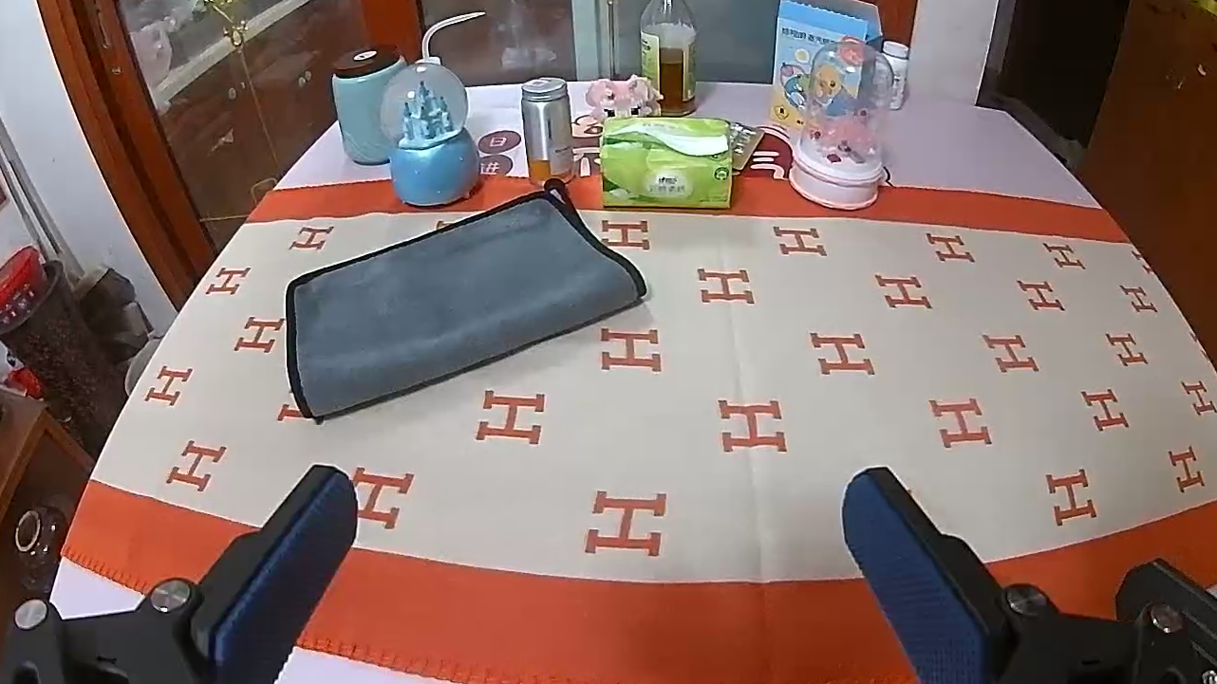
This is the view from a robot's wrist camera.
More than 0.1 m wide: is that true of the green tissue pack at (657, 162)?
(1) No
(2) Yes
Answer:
2
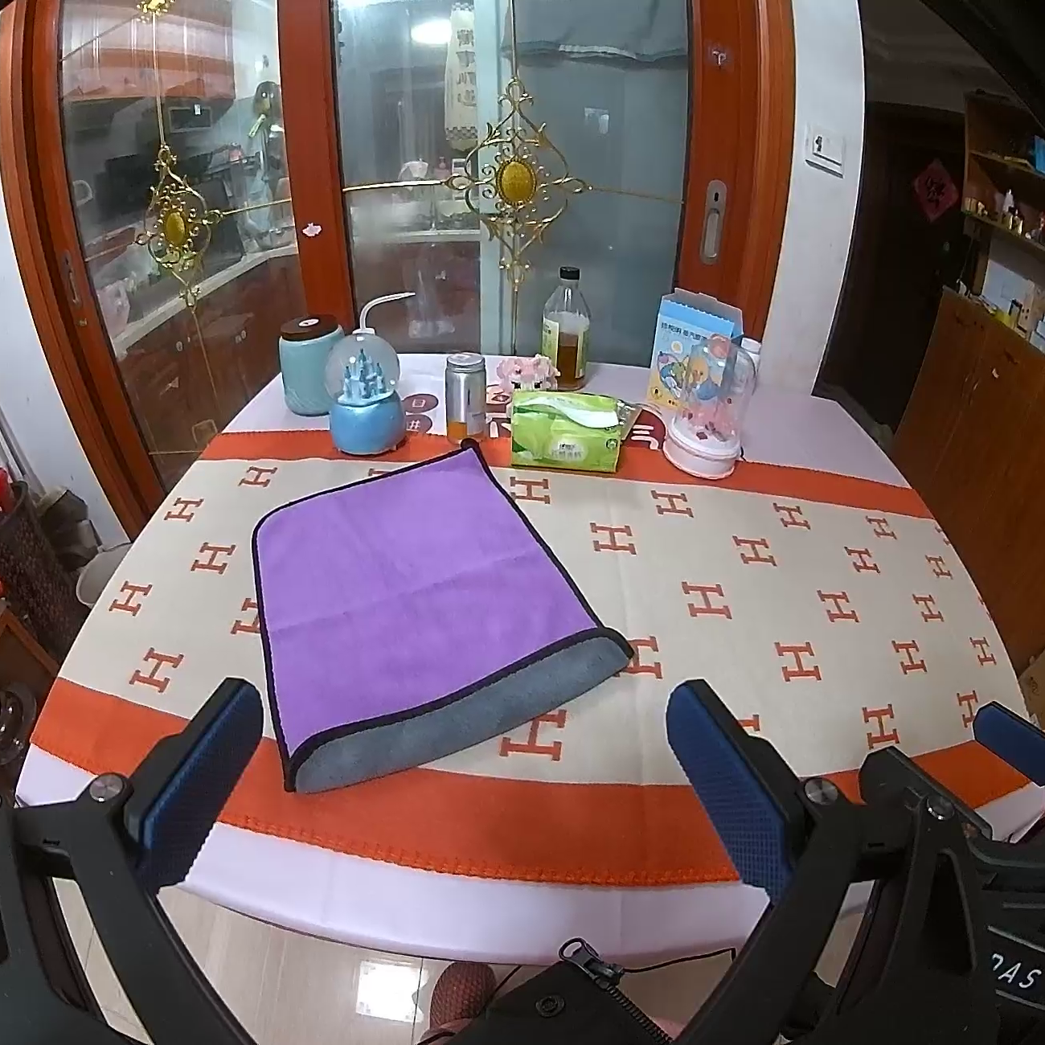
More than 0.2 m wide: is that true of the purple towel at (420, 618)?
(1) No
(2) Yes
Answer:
2
